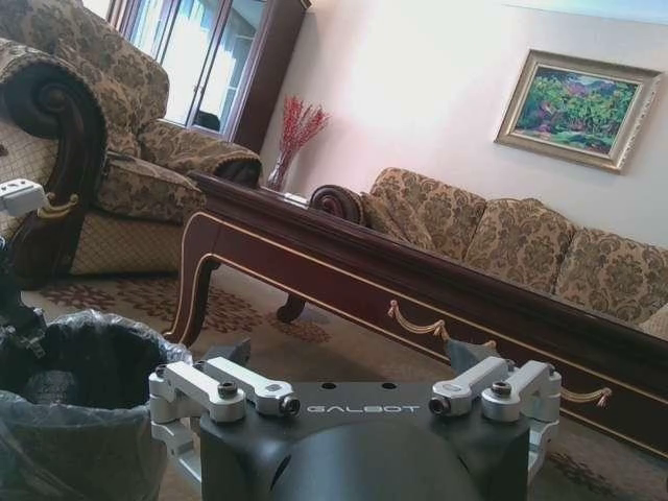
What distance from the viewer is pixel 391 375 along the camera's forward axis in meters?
1.622

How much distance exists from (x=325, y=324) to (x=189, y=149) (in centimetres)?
106.5

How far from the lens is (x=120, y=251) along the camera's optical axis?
150.4cm

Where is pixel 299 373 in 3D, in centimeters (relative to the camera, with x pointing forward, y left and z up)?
(133.5, 9.8, -39.2)

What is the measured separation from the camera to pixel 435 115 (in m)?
3.028

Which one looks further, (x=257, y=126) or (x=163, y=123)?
(x=257, y=126)

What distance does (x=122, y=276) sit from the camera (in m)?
1.645

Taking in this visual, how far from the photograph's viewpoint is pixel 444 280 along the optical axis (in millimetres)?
880

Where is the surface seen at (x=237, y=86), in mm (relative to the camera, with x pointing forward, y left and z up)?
(3232, 726, 1329)

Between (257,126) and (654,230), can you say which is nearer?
(654,230)

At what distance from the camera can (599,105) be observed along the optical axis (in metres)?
2.640

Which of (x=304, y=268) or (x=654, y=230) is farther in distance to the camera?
(x=654, y=230)

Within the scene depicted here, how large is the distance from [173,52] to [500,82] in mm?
2660

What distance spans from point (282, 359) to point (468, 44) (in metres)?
2.717

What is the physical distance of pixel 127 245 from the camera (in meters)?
1.522

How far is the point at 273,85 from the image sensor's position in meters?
3.376

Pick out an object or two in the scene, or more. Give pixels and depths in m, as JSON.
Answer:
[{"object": "trash bin", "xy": [72, 416], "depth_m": 0.390}]

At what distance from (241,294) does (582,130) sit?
243.0 cm
